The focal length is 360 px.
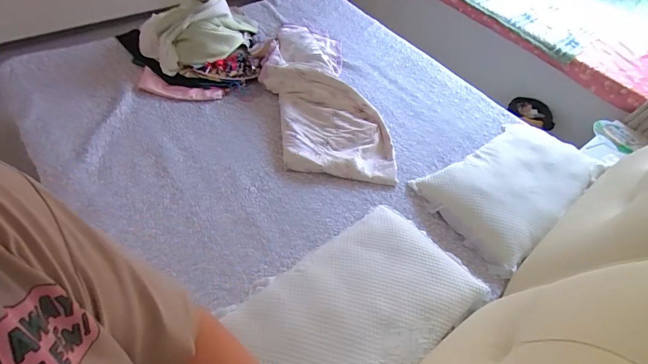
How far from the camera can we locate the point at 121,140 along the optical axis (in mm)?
1340

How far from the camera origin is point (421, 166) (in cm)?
142.5

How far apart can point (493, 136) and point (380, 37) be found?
2.628ft

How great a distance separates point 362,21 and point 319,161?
3.568 feet

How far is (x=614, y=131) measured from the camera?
5.522 ft

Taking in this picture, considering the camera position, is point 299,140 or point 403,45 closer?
point 299,140

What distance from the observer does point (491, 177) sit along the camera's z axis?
1276mm

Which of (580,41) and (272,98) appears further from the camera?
(580,41)

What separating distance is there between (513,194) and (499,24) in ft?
4.240

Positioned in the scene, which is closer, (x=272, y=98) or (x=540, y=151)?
(x=540, y=151)

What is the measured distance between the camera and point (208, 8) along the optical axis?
1562 mm

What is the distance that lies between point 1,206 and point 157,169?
1124 millimetres

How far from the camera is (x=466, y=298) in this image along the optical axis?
102.2 cm

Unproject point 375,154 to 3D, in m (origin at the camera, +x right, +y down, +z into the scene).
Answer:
(0.198, -0.105, 1.378)

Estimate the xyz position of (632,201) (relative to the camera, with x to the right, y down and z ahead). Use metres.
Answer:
(0.786, 0.049, 0.917)

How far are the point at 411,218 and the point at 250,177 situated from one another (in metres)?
0.591

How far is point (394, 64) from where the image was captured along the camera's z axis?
176.5cm

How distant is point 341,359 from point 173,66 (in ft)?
4.320

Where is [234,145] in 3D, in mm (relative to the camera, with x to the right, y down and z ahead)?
(-344, -142, 1386)

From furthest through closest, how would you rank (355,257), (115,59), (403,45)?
(403,45) > (115,59) > (355,257)

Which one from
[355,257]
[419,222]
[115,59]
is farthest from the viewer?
[115,59]

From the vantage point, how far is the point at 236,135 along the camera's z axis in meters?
1.406

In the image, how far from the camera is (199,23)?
1.486 m
